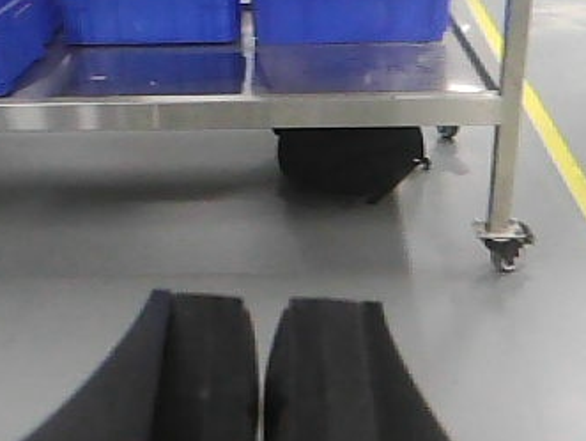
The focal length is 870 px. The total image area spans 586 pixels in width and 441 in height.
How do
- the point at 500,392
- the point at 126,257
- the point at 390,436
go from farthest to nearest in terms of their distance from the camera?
the point at 126,257 > the point at 500,392 > the point at 390,436

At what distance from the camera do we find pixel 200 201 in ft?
7.143

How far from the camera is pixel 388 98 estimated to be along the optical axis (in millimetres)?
1668

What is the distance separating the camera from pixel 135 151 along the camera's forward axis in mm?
2423

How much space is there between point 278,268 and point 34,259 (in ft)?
1.789

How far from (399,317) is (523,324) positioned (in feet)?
0.753

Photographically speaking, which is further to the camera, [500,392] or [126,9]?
[126,9]

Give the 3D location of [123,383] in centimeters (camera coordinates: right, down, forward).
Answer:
(-1.8, 1.7, 9.2)

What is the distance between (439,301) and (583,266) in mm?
337

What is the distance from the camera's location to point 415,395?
9.8 cm

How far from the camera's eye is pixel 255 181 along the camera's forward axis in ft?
7.423

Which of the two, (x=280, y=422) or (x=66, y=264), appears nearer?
(x=280, y=422)

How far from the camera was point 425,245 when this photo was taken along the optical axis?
1944 mm

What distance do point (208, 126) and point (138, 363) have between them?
161.5cm

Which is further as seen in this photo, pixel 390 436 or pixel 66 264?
pixel 66 264

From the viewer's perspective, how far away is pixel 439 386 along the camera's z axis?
1.605m

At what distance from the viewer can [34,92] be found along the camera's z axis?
174.9 centimetres

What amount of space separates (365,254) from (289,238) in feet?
0.620

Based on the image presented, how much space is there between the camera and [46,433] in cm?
8.4

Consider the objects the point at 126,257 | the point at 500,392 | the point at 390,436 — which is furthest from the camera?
the point at 126,257

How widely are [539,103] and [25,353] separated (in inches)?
69.33

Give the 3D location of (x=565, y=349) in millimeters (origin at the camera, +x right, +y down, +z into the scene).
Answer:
(496, 234, 1658)

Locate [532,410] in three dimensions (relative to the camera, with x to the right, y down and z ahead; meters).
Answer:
(0.401, 0.318, 1.537)
